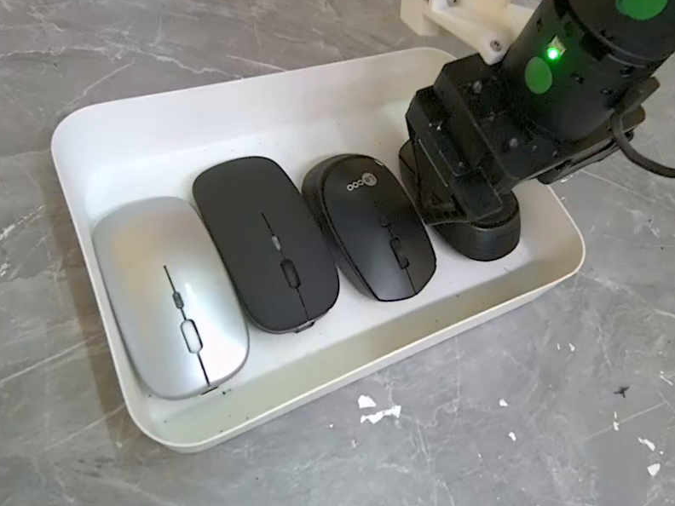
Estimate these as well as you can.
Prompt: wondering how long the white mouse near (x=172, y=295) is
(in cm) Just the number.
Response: 10.6

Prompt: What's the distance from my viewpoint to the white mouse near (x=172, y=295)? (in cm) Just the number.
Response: 28.6

